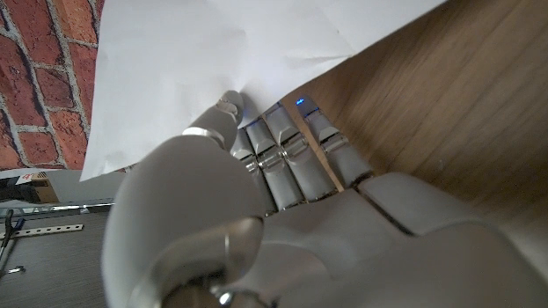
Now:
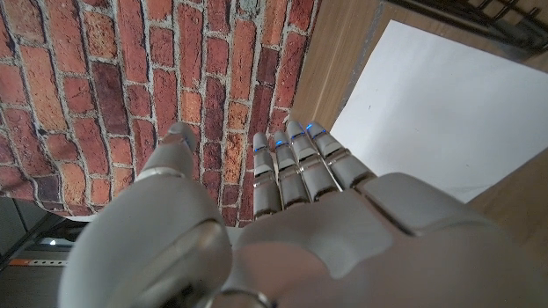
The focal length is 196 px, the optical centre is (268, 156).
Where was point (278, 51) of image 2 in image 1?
out of view
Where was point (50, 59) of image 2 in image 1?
out of view
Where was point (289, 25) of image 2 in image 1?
out of view
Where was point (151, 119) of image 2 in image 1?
[8, 32]
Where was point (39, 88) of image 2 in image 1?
out of view
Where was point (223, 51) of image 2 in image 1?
out of view
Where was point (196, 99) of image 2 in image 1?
[81, 5]
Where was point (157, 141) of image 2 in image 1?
[31, 68]
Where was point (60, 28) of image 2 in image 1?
out of view
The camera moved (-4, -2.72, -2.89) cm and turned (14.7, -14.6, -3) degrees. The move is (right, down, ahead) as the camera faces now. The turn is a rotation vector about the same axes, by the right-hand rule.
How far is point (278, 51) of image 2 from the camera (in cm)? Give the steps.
Same point in image 1: out of view, so can't triangulate
Depth: about 55.3 cm
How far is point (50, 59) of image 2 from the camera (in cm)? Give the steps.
Same point in image 1: out of view, so can't triangulate
Depth: about 47.0 cm
